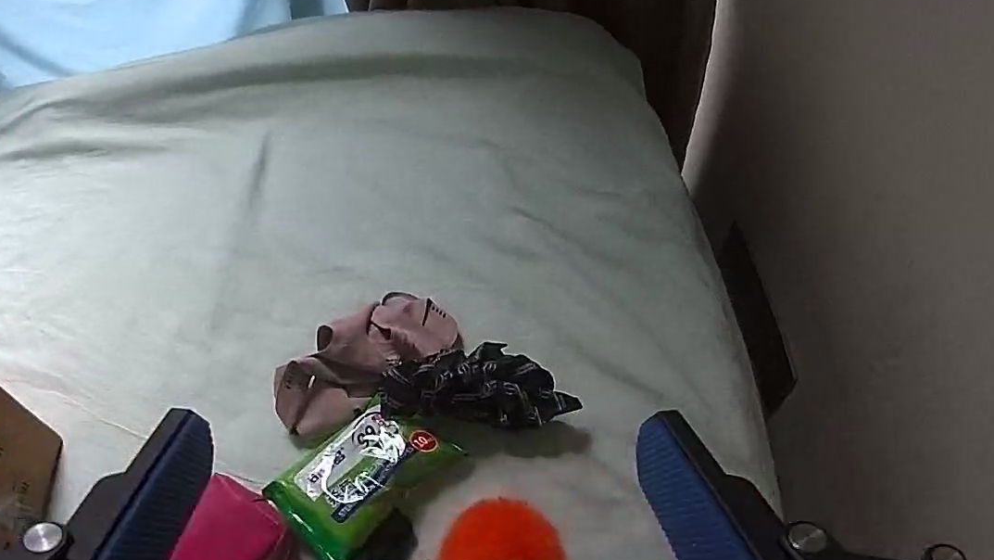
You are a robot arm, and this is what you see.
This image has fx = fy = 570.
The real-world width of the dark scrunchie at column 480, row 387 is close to 52 mm.
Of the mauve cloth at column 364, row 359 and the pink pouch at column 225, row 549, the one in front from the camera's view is the pink pouch.
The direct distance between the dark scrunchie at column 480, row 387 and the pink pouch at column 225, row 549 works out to 183 mm.
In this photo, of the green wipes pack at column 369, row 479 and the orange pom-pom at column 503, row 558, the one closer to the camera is the orange pom-pom.
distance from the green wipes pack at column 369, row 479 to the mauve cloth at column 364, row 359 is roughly 87 mm
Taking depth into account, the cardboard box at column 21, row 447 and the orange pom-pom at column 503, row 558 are 326 mm apart.
